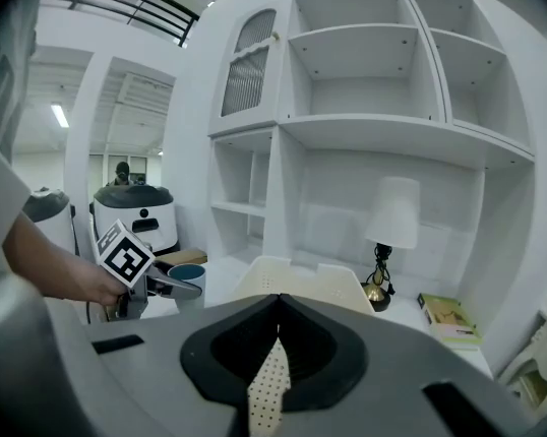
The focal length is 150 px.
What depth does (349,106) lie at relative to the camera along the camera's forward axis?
472 mm

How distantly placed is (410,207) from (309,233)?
1.306ft

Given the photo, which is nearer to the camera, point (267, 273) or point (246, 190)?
point (267, 273)

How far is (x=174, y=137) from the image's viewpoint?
1.246 m

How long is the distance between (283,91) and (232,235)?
587mm

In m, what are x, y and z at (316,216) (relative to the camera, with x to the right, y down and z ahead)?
(0.177, -0.007, 0.615)

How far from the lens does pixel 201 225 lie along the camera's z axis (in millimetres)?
1060

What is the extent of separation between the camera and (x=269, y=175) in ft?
1.357

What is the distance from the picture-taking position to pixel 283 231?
1.705 ft

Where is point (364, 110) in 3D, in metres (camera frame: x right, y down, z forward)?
(0.331, -0.404, 0.445)

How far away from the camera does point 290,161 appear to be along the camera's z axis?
0.475 meters

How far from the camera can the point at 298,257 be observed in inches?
25.98

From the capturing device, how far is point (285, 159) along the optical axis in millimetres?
446

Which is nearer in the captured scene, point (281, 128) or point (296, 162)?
point (281, 128)

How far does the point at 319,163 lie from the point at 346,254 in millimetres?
382

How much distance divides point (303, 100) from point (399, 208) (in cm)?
49.0

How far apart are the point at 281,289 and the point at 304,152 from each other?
0.496 m

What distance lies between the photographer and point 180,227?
127.7 cm

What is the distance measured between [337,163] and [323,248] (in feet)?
1.142

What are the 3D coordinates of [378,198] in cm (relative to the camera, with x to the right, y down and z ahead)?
(27.9, -5.4, 35.6)

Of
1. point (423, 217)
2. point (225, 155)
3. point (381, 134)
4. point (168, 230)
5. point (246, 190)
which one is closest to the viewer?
point (381, 134)

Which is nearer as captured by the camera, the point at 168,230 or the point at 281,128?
the point at 281,128

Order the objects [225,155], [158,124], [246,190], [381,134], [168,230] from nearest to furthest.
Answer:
[381,134]
[225,155]
[246,190]
[168,230]
[158,124]
